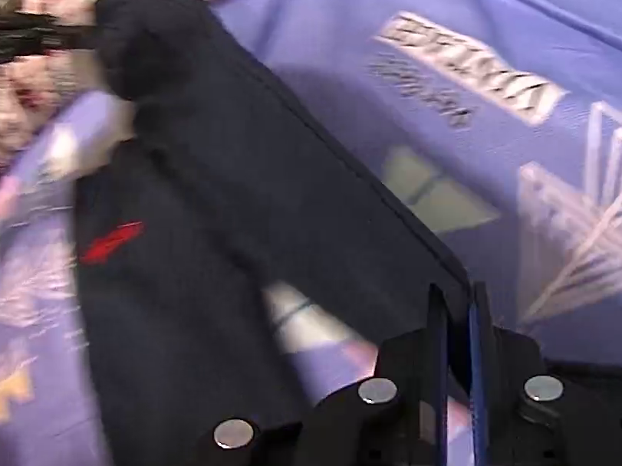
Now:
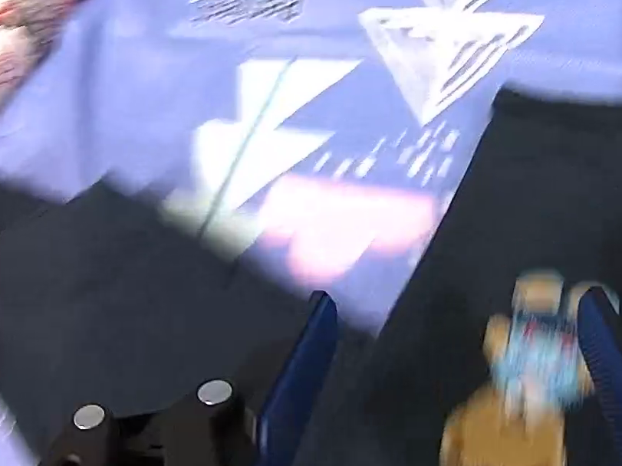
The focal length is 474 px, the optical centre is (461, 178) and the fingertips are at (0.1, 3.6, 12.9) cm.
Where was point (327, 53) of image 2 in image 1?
[475, 188]
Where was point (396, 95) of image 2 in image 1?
[513, 276]
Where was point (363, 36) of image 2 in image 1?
[513, 190]
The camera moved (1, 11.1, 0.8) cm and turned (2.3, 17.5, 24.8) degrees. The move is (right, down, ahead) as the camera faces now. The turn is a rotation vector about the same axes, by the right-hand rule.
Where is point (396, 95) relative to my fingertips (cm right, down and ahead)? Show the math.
Same point in image 1: (513, 276)
Lens distortion: small
Corrected for the turn = (513, 276) rotated by (-2.3, -17.5, -24.8) degrees = (412, 295)
Shift in y = 295 - 95 = 200 px
Pixels from centre = 295 - 178 = 117 px
Depth = (focal length * move down - pixels from centre * move ahead) / shift = (474 * 11.1 - 117 * 0.8) / 200 = (5261.4 - 93.6) / 200 = 5167.8 / 200 = 25.8 cm
Right of the camera = (x - centre x) * depth / focal length = (396 - 461) * 25.8 / 474 = -3.5 cm
Down from the camera = (y - centre y) * depth / focal length = (95 - 178) * 25.8 / 474 = -4.5 cm
Offset = (right, down, depth) - fingertips = (-3.5, -4.5, 25.8) - (0.1, 3.6, 12.9) = (-3.6, -8.1, 12.9) cm
Between the fingers? no
